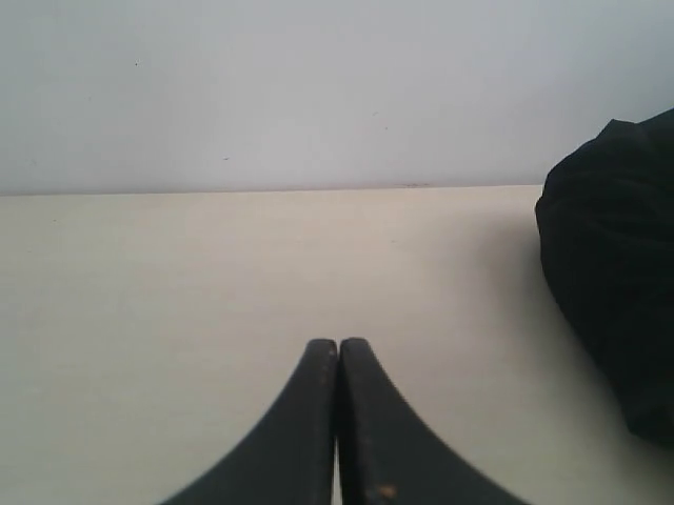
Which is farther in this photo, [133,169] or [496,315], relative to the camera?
[133,169]

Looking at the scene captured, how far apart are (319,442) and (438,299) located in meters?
0.415

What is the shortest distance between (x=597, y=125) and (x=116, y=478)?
663 millimetres

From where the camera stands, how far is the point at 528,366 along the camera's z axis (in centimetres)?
40.3

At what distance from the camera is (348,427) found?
0.093 m

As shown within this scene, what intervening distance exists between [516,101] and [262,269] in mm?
388

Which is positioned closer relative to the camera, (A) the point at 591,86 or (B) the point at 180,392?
(B) the point at 180,392

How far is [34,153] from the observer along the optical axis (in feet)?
2.216

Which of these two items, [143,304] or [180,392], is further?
[143,304]

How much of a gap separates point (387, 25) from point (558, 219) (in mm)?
314

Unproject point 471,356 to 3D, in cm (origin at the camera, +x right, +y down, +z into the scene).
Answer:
(10.8, 9.8, 41.3)

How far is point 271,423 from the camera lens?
81mm

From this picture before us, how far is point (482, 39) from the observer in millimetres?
617

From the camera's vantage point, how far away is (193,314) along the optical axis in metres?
0.468

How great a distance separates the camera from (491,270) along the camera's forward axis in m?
0.517

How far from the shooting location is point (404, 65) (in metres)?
0.631

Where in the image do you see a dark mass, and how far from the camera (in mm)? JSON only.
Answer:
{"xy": [616, 285], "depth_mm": 354}

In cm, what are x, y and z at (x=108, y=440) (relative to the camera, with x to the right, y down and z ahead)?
(-15.2, 13.9, 35.1)
